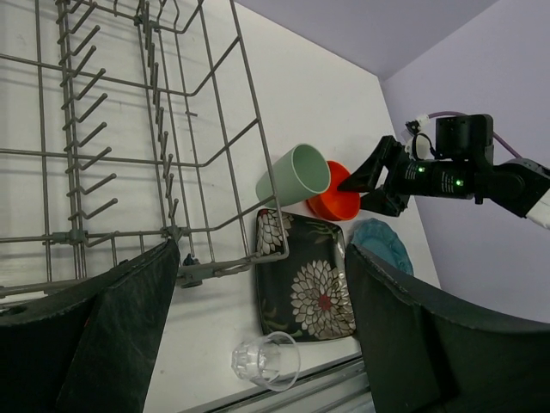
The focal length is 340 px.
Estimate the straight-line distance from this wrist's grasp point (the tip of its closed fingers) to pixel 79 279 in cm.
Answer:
25.9

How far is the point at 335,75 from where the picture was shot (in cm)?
83.8

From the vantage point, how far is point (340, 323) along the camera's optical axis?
1.785 feet

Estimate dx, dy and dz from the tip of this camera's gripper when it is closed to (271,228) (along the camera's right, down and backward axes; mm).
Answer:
(3, 13, -375)

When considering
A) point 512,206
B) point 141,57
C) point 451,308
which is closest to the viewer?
point 451,308

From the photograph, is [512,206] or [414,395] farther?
[512,206]

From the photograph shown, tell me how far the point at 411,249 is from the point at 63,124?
724 mm

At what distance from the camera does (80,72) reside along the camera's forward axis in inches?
15.89

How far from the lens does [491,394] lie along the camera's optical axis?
5.4 cm

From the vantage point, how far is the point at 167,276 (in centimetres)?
13.6

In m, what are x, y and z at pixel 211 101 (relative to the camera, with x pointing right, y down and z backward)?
(-0.102, -0.176, -0.551)

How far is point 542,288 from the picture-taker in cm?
70.3

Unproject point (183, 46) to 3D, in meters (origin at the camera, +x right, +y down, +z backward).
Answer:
(-0.149, -0.268, -0.552)

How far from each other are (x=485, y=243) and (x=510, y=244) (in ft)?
0.168

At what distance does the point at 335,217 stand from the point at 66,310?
52.4cm

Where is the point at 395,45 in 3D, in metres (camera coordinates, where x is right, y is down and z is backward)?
(0.321, -0.430, -0.878)

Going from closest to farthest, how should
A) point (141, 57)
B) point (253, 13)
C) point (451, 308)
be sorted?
point (451, 308), point (141, 57), point (253, 13)

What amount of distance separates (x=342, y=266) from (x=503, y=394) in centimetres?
55.2

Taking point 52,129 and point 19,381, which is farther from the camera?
point 52,129

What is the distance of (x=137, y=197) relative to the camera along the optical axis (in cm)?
42.0

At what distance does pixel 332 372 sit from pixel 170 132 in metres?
0.437

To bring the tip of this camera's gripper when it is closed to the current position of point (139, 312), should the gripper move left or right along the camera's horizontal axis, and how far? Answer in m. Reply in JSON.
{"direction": "left", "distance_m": 0.038}

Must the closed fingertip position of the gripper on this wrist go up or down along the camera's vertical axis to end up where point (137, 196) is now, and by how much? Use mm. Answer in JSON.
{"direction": "up", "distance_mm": 33}

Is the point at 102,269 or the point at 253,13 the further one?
the point at 253,13

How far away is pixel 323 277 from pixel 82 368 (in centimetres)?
51.0

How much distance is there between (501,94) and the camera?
77.7 centimetres

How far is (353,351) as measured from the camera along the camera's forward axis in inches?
22.25
